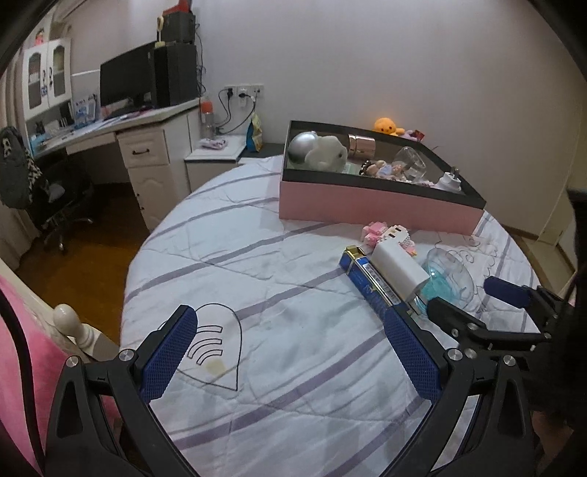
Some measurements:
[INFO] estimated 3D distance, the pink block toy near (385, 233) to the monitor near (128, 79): 160.2 cm
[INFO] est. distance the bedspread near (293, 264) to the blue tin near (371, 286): 6.6 cm
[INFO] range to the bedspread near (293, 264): 18.7 cm
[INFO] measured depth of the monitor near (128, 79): 84.6 cm
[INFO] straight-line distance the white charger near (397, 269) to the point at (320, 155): 13.0 cm
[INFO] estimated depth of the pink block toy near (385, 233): 19.5 cm
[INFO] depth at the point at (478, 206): 21.2 cm
